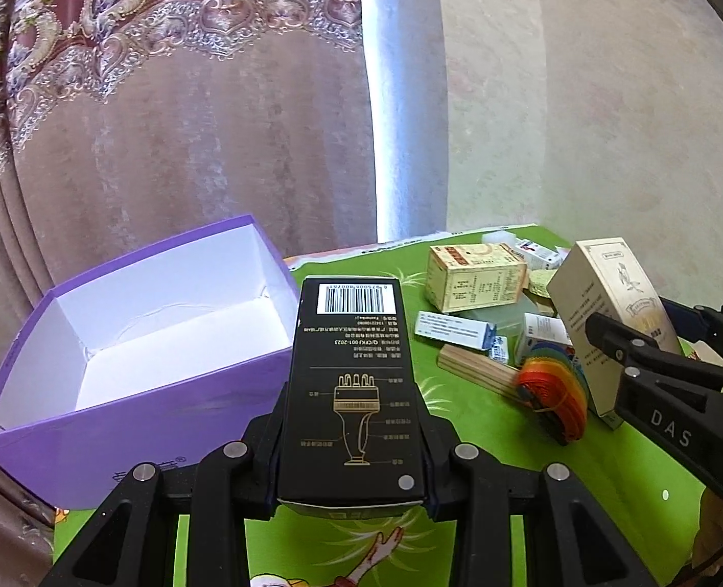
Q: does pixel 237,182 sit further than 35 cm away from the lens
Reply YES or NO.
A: YES
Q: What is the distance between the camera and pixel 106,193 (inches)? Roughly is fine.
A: 18 in
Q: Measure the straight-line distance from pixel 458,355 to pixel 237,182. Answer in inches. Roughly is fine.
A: 21 in
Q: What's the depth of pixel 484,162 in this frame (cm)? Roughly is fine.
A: 48 cm
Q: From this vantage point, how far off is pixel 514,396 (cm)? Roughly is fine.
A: 24 cm
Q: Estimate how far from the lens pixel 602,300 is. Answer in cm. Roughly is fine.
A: 13 cm
